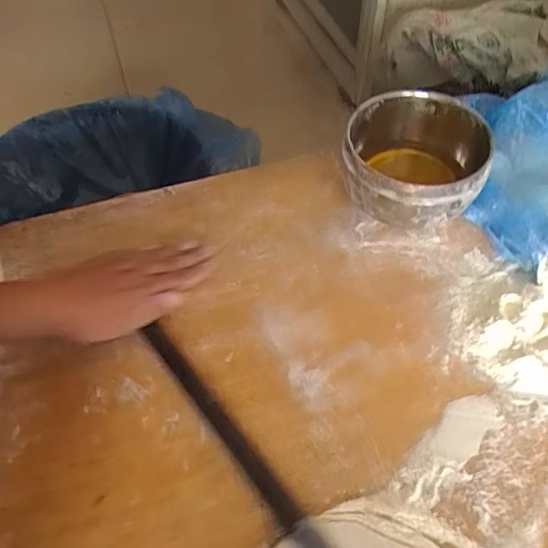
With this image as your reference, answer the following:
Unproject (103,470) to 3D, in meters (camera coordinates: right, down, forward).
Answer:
(-0.150, 0.173, 0.427)

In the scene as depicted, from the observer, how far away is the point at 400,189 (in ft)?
1.58

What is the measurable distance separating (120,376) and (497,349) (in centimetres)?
36.6

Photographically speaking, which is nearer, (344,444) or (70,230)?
(344,444)

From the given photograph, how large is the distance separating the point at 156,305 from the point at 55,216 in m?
0.21

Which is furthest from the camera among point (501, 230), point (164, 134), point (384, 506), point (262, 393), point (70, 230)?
point (164, 134)

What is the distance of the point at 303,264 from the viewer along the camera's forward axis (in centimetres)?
54.1

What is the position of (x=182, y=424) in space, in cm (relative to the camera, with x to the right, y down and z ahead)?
(-8.4, 13.9, 44.6)

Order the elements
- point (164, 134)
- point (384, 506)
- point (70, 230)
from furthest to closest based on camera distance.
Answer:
point (164, 134), point (70, 230), point (384, 506)

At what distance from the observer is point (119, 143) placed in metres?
0.96

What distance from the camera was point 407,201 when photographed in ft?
1.62

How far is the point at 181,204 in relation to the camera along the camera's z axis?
0.60m

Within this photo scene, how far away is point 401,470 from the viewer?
41.3cm

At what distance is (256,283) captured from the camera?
20.74 inches

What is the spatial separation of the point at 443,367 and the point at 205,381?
230 mm

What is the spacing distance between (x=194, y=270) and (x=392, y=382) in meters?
0.24

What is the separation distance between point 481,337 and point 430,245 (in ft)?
0.40

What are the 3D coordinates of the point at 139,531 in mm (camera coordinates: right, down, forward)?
(-110, 211, 398)

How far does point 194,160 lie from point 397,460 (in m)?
0.60

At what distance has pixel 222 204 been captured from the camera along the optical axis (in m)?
0.59

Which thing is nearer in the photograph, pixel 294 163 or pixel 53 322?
pixel 53 322

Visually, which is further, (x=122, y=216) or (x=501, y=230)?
(x=122, y=216)

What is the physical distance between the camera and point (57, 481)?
42.2cm
